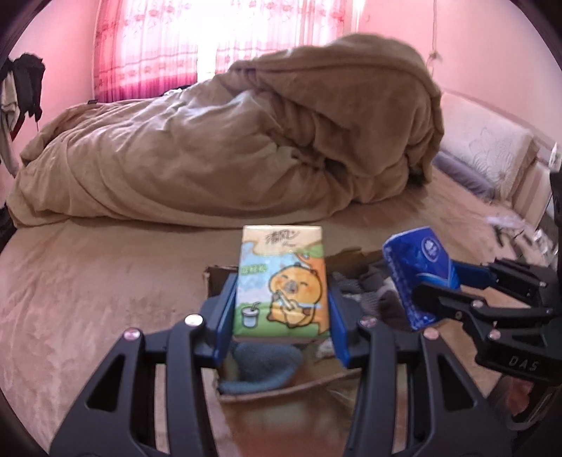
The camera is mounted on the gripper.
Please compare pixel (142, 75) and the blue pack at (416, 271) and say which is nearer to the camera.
the blue pack at (416, 271)
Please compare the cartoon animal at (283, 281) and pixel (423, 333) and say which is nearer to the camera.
pixel (423, 333)
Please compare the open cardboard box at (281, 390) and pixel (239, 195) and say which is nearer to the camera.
the open cardboard box at (281, 390)
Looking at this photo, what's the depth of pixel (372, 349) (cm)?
6.1 cm
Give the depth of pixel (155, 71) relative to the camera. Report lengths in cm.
166.7 cm
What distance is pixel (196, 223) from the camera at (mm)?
346 mm
